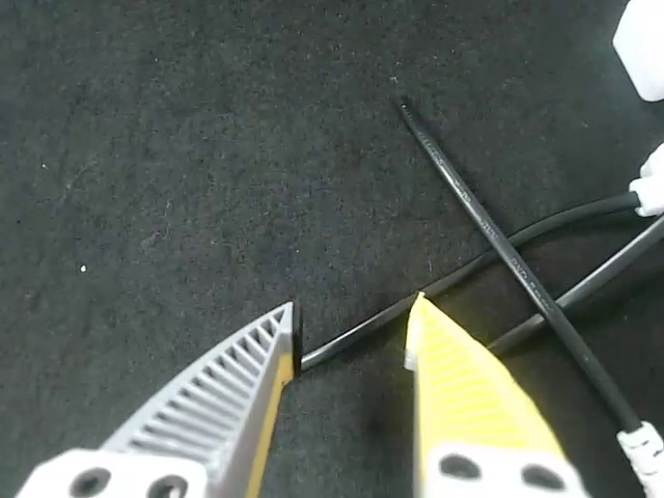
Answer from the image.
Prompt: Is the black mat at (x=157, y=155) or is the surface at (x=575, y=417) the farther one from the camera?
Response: Comparing the surface at (x=575, y=417) and the black mat at (x=157, y=155), the more distant object is the black mat at (x=157, y=155).

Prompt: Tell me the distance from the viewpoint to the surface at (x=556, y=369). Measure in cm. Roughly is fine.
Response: The distance from the camera to the surface at (x=556, y=369) is 14 centimeters.

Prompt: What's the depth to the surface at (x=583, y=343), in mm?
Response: In camera coordinates, the surface at (x=583, y=343) has a depth of 141 millimeters.

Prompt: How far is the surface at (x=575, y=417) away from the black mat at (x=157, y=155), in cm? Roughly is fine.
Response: As the crow flies, the surface at (x=575, y=417) to the black mat at (x=157, y=155) is 17 centimeters.

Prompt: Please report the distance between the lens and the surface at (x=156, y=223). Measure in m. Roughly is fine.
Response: From the viewpoint of this photo, the surface at (x=156, y=223) is 0.18 meters away.

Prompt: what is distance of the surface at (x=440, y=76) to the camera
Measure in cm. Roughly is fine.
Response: The camera sees the surface at (x=440, y=76) at a depth of 18 centimeters.

